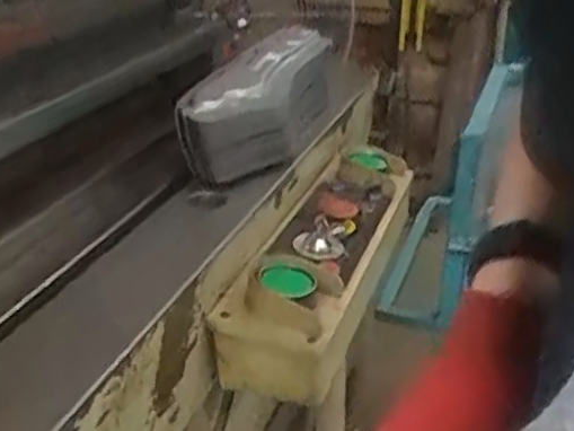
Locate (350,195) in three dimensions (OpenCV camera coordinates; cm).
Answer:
(9.7, -3.0, 113.0)

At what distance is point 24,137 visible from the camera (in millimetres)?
806

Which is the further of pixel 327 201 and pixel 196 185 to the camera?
pixel 327 201

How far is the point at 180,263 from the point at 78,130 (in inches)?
8.43

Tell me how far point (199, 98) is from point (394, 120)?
787 millimetres

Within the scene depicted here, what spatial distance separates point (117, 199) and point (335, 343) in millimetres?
415

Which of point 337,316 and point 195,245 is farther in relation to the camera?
point 195,245

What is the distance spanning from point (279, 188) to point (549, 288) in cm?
68.4

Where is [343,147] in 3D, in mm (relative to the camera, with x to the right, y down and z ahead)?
(104, -125, 1351)

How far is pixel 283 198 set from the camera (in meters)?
1.075

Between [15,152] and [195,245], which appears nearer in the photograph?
[15,152]

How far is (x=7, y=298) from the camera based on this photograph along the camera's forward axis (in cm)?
83.0

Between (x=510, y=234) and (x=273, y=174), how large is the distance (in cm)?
64.3

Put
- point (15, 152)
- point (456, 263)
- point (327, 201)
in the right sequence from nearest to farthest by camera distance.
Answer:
1. point (15, 152)
2. point (327, 201)
3. point (456, 263)

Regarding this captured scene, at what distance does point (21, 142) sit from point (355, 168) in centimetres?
59.5

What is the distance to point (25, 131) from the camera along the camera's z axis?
80.1 centimetres

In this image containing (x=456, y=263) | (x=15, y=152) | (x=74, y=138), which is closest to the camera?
(x=15, y=152)

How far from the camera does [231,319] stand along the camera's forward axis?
841 millimetres

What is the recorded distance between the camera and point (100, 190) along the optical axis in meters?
0.990

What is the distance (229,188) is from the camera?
99.6 centimetres

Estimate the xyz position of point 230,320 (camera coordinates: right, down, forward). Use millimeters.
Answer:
(-64, 120, 840)

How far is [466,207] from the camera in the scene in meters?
1.494

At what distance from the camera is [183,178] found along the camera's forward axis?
1034 mm
